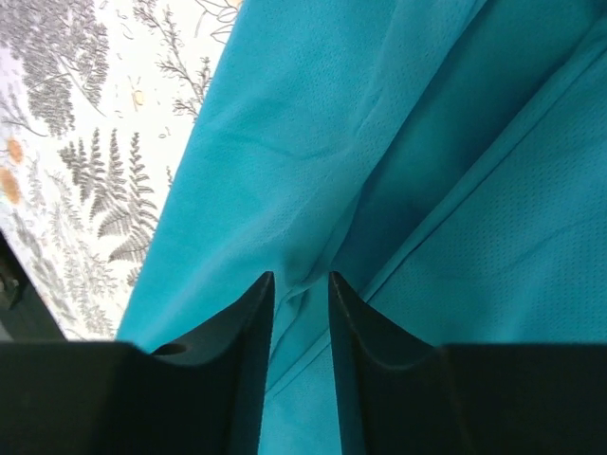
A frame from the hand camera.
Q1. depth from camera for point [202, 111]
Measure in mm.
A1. Roughly 168 mm.

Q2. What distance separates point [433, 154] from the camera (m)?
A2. It's about 0.125 m away.

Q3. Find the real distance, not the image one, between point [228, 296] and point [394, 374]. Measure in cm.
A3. About 14.7 cm apart.

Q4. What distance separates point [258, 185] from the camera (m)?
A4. Depth: 0.166 m.

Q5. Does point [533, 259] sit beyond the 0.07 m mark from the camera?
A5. yes

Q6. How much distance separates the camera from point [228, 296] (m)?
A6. 0.181 m.

